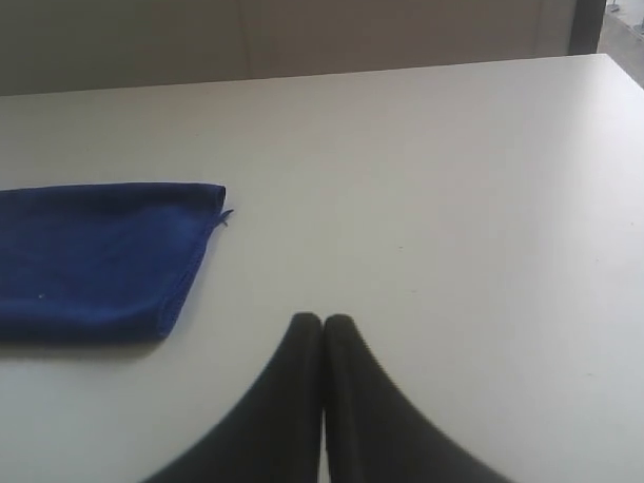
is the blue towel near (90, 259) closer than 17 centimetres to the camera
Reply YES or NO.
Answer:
NO
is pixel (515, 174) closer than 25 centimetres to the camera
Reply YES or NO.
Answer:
NO
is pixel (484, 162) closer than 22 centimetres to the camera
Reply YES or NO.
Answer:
NO
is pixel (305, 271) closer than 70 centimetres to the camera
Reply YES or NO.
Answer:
YES
